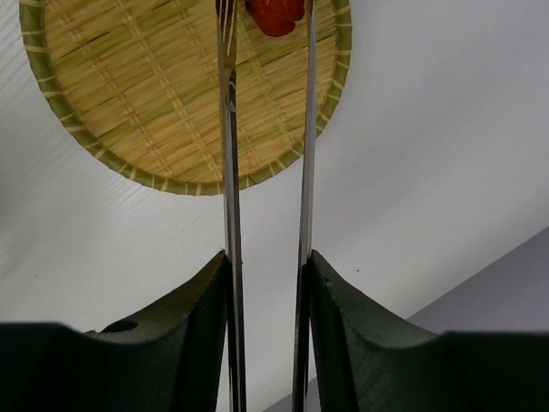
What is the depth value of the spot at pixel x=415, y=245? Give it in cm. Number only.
34.6

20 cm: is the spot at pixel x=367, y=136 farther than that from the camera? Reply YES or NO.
YES

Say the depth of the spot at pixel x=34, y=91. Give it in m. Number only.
0.207

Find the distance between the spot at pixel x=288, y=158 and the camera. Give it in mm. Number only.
245

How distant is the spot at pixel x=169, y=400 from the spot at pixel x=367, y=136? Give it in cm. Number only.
24.3

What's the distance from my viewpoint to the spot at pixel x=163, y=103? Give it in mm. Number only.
218

